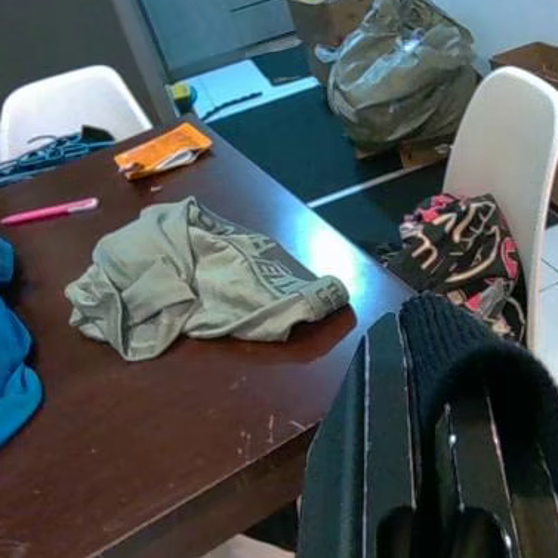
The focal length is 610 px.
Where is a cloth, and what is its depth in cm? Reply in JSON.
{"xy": [181, 270], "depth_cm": 51.8}
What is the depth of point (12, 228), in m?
0.788
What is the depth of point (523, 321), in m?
0.698
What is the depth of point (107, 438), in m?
0.422
